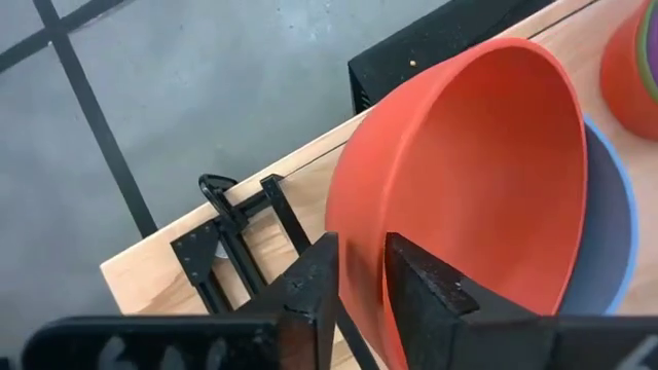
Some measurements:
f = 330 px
Q: Does the end effector need a leftward or rightward shift to align with the blue bowl at pixel 607,236?
Options: right | left
A: right
Q: Along the line the hand is pointing, how far ahead of the fingertips does the blue bowl at pixel 607,236 lie?
Options: 67 mm | 44 mm | 103 mm | 28 mm
A: 67 mm
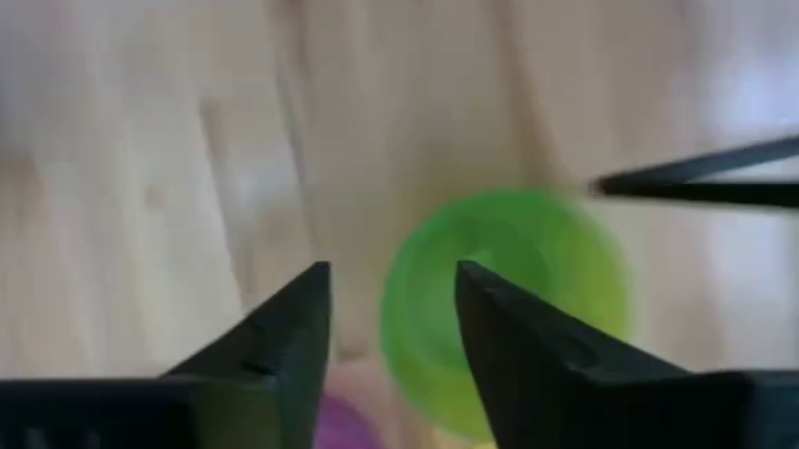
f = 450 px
Q: Does the end effector need a leftward or rightward shift to align with the green bowl at pixel 529,249?
Options: left | right
A: right
Q: Along the line the hand is pointing, how far ahead of the fingertips does the green bowl at pixel 529,249 lie?
Options: 130 mm | 90 mm | 189 mm | 62 mm
A: 130 mm
